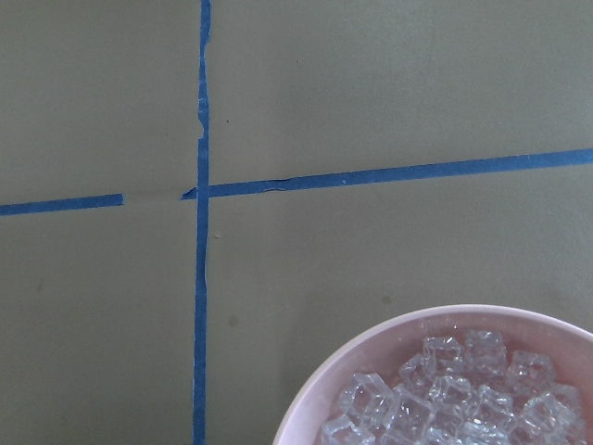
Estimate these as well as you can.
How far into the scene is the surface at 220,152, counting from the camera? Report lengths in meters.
0.350 meters

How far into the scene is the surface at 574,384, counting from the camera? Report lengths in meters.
0.233 meters

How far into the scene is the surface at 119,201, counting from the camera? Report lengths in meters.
0.362 meters

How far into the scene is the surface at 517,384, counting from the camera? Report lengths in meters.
0.241 meters

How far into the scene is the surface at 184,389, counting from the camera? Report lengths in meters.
0.323 meters

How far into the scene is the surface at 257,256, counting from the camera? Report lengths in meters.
0.328 meters

